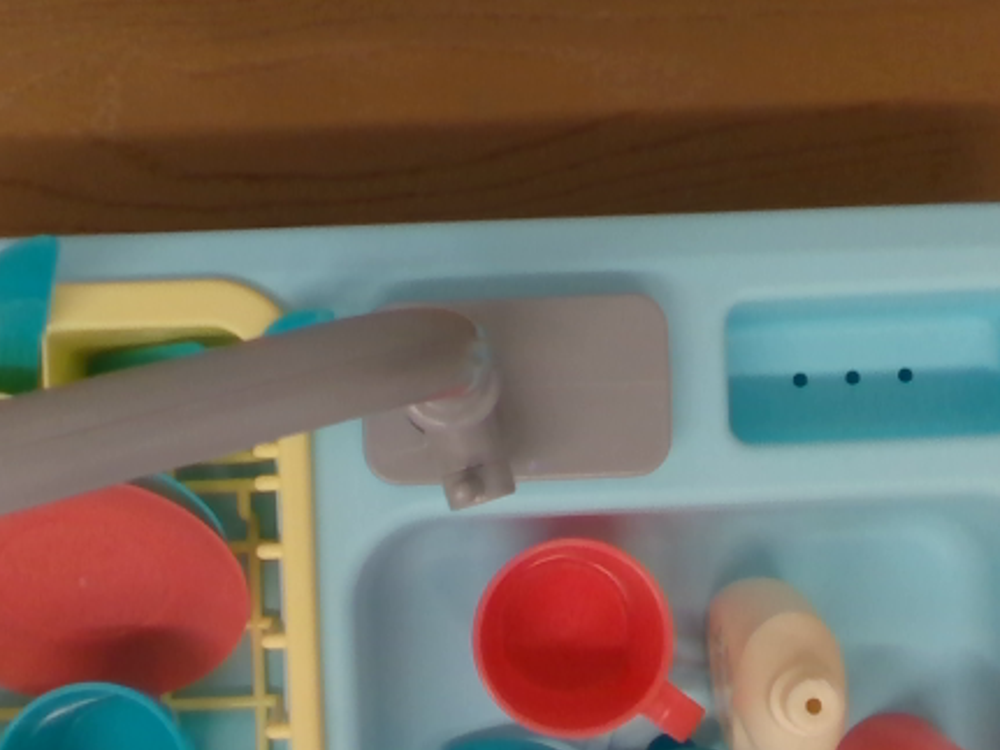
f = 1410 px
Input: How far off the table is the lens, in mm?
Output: 492
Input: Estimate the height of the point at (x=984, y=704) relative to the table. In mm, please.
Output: 36
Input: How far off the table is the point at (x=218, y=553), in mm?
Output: 87
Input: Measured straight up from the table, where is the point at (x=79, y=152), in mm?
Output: 0
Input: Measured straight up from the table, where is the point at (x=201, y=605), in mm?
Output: 67
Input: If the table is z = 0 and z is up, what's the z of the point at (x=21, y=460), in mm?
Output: 285
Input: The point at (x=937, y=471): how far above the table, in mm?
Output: 93
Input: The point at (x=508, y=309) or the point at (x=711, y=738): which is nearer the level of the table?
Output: point at (x=711, y=738)
